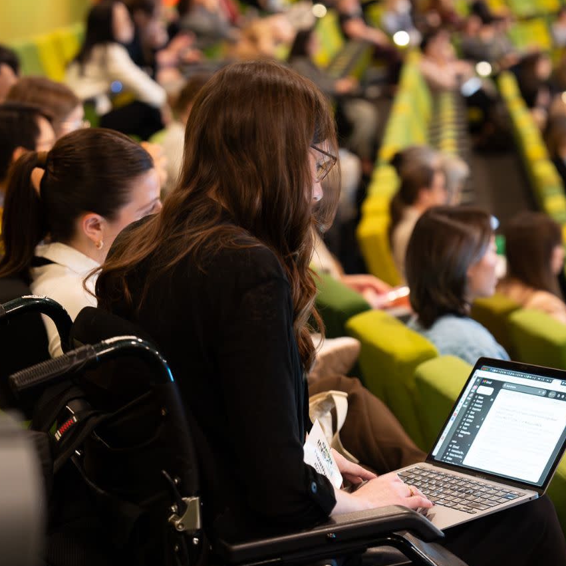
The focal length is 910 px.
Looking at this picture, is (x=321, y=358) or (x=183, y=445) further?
(x=321, y=358)

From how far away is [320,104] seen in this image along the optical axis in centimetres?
124

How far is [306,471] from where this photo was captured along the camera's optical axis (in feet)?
3.65

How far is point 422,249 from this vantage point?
7.57 ft

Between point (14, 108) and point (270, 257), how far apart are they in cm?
140

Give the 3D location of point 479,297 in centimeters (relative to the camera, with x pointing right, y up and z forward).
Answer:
(57, -4, 264)

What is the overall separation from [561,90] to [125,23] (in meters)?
6.11

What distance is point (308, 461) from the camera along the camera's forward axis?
4.09ft

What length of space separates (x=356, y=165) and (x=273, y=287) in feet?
12.9

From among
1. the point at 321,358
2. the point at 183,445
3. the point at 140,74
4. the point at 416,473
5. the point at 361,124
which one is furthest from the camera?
the point at 361,124

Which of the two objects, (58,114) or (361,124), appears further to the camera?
(361,124)

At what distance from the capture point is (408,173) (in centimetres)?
356

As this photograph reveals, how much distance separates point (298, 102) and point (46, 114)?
1.32 metres

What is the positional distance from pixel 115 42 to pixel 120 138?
2984mm

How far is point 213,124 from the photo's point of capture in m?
1.22

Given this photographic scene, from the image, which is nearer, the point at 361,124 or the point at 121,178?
the point at 121,178

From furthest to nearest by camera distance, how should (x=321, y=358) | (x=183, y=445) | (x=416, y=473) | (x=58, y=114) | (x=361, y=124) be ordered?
1. (x=361, y=124)
2. (x=58, y=114)
3. (x=321, y=358)
4. (x=416, y=473)
5. (x=183, y=445)

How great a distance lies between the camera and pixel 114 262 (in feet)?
4.06

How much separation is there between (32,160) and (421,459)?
0.92m

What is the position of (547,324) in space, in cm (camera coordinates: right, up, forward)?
(70, -11, 239)

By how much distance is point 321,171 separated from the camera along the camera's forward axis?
1.27 m

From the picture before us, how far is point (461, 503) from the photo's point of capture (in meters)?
1.38

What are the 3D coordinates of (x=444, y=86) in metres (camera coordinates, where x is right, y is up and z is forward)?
(1.52, 1.85, 8.52)
